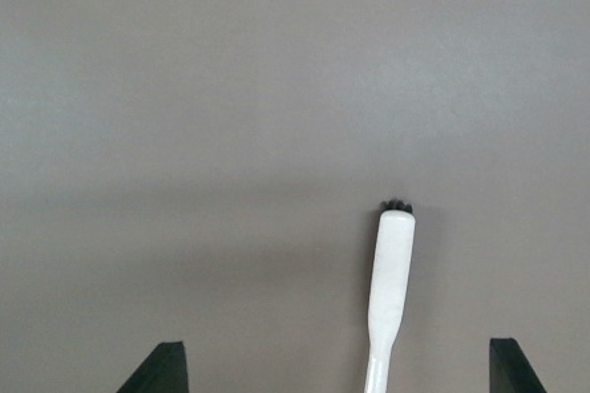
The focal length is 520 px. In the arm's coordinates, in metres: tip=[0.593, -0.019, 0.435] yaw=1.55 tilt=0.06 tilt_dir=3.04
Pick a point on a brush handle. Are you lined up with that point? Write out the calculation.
Brush handle: pixel (379, 364)
Going straight down, the gripper lands at: (358, 191)
Offset right in the picture ≈ 0.022 m
Offset up in the picture ≈ -0.185 m
Picture right, in the arm's axes = (cos(yaw), sin(yaw)) = (cos(1.55), sin(1.55)) = (0.021, 1.000)
Picture up, in the arm's axes = (-sin(yaw), cos(yaw)) = (-1.000, 0.021)
Move = offset right · picture right + offset up · picture up = 0.022 · (0.021, 1.000) + (-0.185) · (-1.000, 0.021) = (0.185, 0.018) m
Goal = tip + move = (0.593, -0.019) + (0.185, 0.018) = (0.778, -0.001) m
Distance to move = √(0.185² + 0.018²) = 0.186 m
Lined up (within 0.02 m)? 0.186 ≥ 0.02, so no
